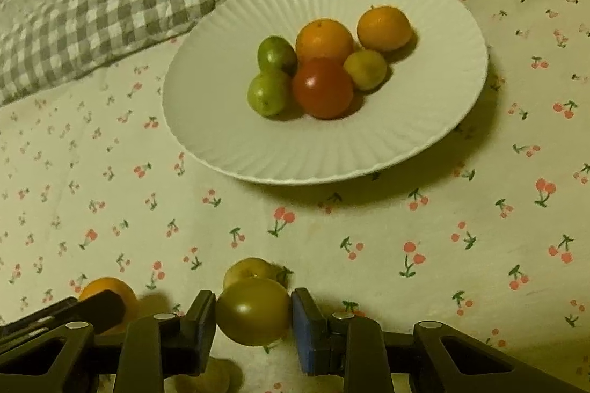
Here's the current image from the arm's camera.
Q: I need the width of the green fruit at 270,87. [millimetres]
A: Roughly 26mm
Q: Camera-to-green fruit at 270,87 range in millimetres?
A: Roughly 240mm
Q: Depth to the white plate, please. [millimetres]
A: Roughly 212mm
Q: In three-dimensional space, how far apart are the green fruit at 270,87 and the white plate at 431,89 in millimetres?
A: Roughly 98mm
